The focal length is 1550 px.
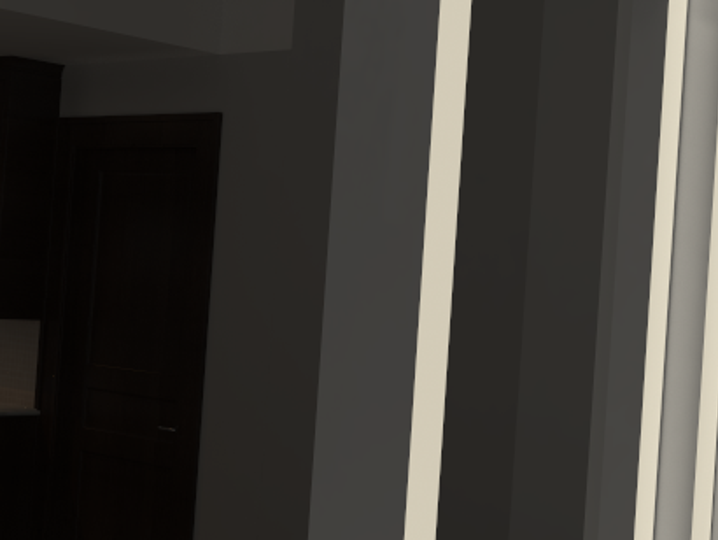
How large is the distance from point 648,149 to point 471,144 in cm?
343

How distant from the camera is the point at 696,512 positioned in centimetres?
245

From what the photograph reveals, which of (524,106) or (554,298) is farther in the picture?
(524,106)

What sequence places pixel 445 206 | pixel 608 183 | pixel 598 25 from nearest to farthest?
pixel 445 206 → pixel 608 183 → pixel 598 25

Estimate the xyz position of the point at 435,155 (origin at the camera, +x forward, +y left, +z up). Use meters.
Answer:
(1.88, -0.09, 0.14)

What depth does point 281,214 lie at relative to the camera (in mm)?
6488

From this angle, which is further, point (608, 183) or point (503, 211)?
point (503, 211)

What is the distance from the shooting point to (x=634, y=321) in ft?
8.03

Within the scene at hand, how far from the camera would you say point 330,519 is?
195 cm

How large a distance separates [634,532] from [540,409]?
1.94m

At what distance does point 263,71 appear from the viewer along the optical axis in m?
6.60

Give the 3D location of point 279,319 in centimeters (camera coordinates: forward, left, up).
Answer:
(646, 33, -21)

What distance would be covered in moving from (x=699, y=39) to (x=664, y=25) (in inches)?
2.8

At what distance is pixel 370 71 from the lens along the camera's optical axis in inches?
76.4

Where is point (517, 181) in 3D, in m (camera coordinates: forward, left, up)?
(5.72, -0.58, 0.33)

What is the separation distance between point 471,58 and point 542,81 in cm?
149

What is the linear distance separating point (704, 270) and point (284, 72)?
4.25 m

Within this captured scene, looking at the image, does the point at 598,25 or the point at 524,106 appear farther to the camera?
the point at 524,106

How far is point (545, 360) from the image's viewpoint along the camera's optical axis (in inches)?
172

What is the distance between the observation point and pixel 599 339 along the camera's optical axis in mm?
2632

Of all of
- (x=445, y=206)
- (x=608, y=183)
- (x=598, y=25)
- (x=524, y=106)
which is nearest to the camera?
(x=445, y=206)

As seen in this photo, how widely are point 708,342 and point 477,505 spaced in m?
3.39

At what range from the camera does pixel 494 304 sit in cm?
575
